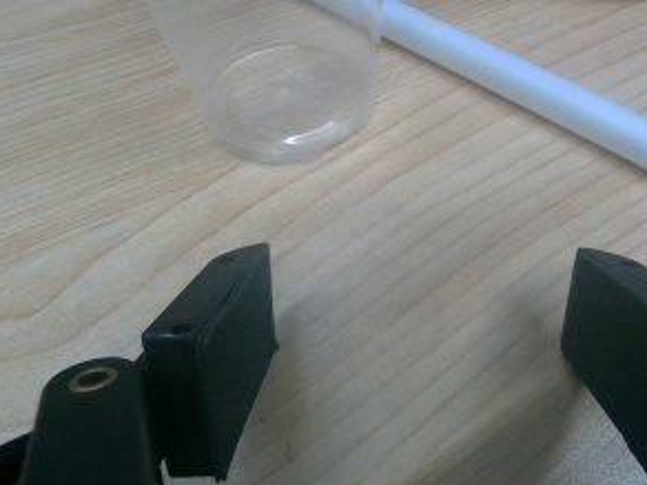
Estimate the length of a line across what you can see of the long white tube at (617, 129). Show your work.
Physical span ≈ 1.2 cm
Endpoints: (608, 149), (628, 109)
Apparent span = √((628 − 608)² + (149 − 109)²) = 45 px
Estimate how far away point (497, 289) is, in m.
0.11
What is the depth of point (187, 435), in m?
0.07
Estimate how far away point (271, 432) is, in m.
0.10
